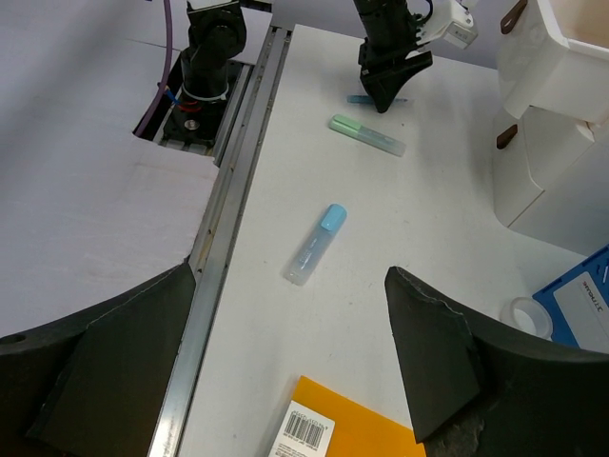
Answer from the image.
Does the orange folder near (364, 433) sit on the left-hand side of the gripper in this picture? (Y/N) N
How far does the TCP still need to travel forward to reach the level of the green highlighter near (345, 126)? 39.0 centimetres
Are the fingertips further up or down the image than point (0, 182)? down
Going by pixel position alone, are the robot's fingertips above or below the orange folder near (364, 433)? above
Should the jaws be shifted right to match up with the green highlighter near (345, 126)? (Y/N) Y
